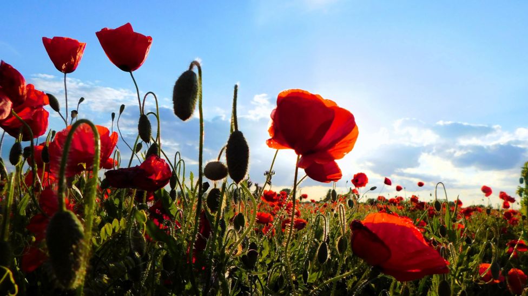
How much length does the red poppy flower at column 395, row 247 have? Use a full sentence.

From one end to the other, the red poppy flower at column 395, row 247 is roughly 65 millimetres.

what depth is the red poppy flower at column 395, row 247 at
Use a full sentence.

The red poppy flower at column 395, row 247 sits 340 millimetres from the camera.

